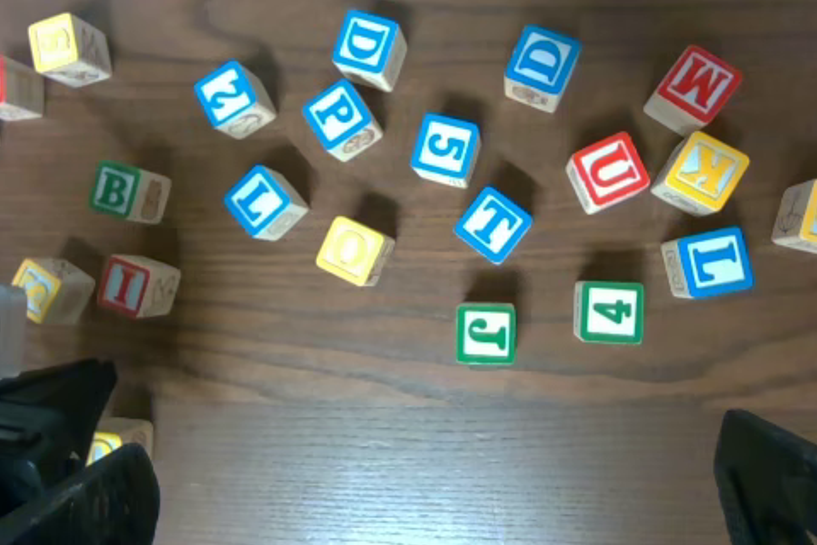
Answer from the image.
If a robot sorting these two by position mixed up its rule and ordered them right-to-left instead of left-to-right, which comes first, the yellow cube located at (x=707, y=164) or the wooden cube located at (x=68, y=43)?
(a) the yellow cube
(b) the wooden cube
a
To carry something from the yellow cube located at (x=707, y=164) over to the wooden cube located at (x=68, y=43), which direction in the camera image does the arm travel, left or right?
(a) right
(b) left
b
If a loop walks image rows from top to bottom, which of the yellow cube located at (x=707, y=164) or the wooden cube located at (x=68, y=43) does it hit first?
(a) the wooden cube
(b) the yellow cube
a
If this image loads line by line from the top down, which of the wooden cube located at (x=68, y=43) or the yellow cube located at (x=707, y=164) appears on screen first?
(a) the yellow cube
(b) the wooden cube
b
